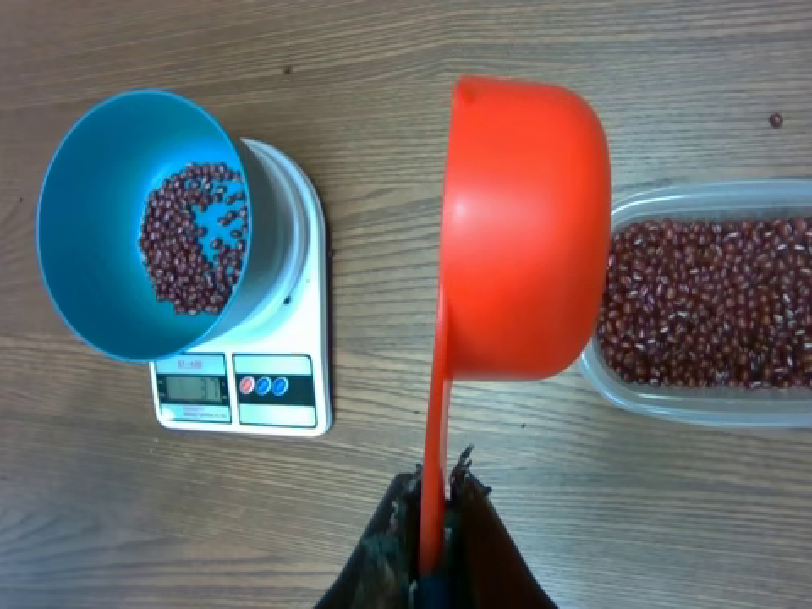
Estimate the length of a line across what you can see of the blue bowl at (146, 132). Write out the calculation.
True size ~ 16.7 cm
Edges: (133, 91), (167, 356)
Size in the image = sqrt((167 - 133)**2 + (356 - 91)**2) = 267 px
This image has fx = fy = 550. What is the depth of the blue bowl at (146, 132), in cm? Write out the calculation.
Distance from the camera = focal length * true size / size in the image = 550 * 16.7 / 267 = 34.4 cm
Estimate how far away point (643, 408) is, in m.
0.282
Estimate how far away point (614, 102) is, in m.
0.357
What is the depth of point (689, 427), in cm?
34.2
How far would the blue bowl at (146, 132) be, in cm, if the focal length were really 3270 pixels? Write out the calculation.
Distance from the camera = focal length * true size / size in the image = 3270 * 16.7 / 267 = 204.5 cm
